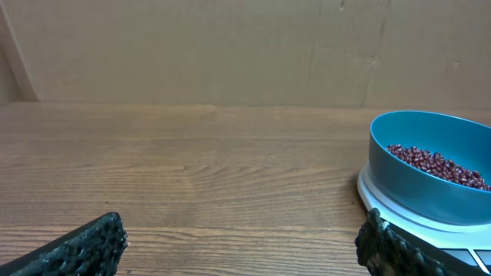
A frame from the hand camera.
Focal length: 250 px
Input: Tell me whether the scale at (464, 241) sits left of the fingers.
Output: nope
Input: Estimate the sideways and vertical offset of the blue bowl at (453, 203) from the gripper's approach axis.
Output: right 19.3 cm / down 8.4 cm
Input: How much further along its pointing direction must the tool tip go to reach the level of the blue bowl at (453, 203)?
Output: roughly 11.0 cm
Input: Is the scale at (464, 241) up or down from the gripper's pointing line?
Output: down
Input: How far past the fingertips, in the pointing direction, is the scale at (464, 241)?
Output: roughly 11.4 cm
